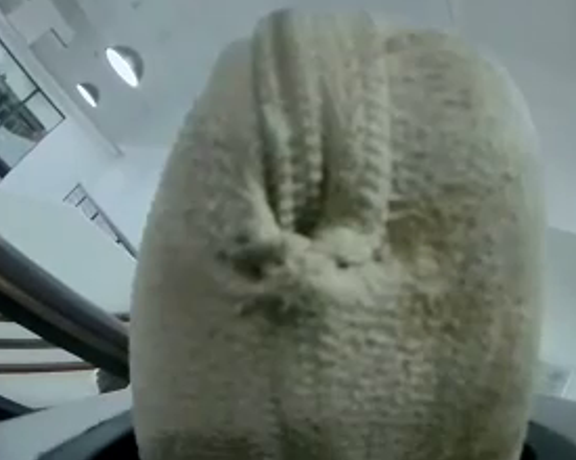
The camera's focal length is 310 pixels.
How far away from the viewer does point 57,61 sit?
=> 4.77 m.
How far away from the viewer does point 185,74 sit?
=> 4.06 m.
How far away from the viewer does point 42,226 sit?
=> 1.50 m.
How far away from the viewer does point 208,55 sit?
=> 3.58 m.
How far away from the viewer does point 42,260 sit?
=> 1.48 m.
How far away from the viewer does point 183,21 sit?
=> 3.34 m.
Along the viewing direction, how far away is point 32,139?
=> 4.86 m.
